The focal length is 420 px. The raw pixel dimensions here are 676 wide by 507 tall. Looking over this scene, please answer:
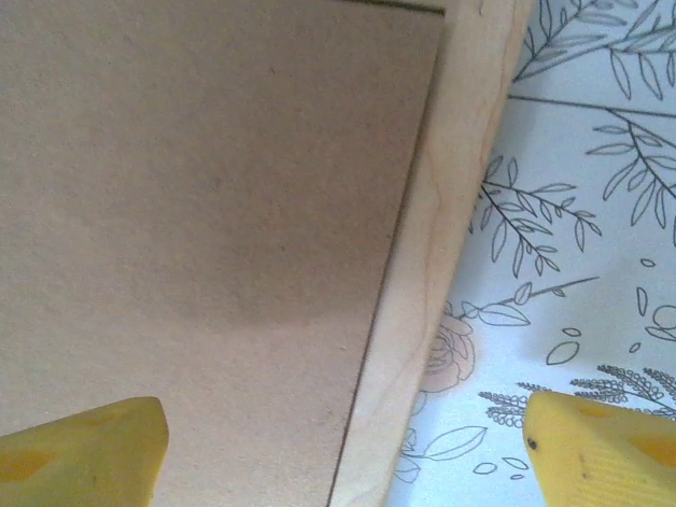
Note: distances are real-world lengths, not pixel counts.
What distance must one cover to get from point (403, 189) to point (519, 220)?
0.029 m

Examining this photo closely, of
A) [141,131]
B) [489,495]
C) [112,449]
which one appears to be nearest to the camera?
[112,449]

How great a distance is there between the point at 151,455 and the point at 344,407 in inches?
1.96

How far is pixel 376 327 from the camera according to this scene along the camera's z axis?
0.348 feet

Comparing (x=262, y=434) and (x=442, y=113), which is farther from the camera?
(x=262, y=434)

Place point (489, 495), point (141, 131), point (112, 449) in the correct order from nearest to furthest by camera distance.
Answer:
point (112, 449) < point (141, 131) < point (489, 495)

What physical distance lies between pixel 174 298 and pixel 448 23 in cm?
9.3

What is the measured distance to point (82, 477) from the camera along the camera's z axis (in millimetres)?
66

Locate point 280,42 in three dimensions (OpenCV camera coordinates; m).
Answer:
(-0.012, -0.044, 0.088)

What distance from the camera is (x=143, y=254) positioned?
111 millimetres

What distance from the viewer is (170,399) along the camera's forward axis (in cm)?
12.6

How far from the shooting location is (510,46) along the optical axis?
81 mm

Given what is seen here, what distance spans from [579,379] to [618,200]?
45 mm

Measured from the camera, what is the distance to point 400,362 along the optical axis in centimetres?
10.8

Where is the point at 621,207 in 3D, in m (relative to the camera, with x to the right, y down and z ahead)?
(0.062, -0.010, 0.091)

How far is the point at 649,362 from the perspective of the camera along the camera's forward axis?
98 mm

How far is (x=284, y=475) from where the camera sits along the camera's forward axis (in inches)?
5.05

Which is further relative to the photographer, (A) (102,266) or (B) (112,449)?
(A) (102,266)

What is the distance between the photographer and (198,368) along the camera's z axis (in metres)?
0.120

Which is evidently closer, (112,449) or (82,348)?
(112,449)

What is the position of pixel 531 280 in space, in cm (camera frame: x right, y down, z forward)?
(4.7, 0.7, 10.1)

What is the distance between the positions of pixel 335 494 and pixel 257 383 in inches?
1.75

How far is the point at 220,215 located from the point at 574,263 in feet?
0.279
